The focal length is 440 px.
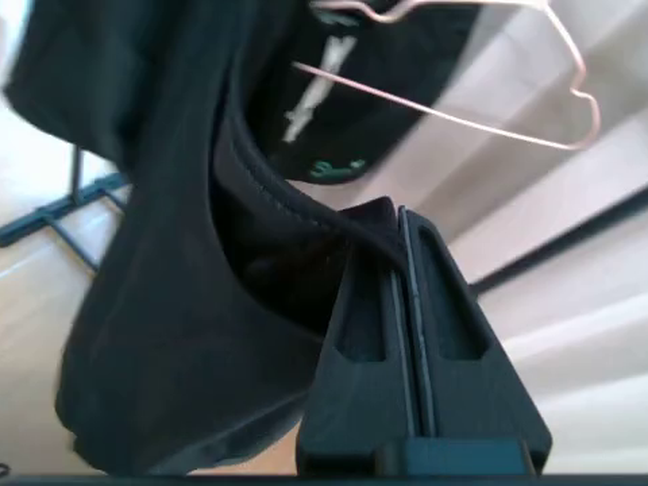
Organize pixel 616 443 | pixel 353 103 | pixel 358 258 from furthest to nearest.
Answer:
1. pixel 616 443
2. pixel 353 103
3. pixel 358 258

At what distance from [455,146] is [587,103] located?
224 mm

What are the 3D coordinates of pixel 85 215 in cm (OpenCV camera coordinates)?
(-62.9, -7.3, 121.1)

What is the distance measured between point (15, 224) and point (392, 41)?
1.06 m

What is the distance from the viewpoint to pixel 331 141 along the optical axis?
0.65 m

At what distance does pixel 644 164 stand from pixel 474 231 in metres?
0.31

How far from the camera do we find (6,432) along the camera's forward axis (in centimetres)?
94.0

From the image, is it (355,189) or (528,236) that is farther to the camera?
(355,189)

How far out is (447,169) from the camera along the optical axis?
766mm

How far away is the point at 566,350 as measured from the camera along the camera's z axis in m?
0.80

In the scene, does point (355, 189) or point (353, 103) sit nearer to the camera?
point (353, 103)

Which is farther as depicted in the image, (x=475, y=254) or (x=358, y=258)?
(x=475, y=254)

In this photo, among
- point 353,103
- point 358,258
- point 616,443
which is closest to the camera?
point 358,258

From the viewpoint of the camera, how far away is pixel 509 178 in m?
0.69

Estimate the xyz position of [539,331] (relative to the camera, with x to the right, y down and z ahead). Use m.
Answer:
(0.428, 0.176, 0.824)

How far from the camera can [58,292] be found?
109.6cm

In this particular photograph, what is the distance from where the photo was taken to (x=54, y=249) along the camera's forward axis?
1138mm

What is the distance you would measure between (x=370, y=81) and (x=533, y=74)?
0.789ft

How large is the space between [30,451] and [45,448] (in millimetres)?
25

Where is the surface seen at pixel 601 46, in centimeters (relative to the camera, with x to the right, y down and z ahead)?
(34.7, -24.6, 51.1)

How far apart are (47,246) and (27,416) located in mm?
400

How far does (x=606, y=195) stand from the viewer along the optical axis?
586 mm

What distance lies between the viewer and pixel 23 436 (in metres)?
0.95
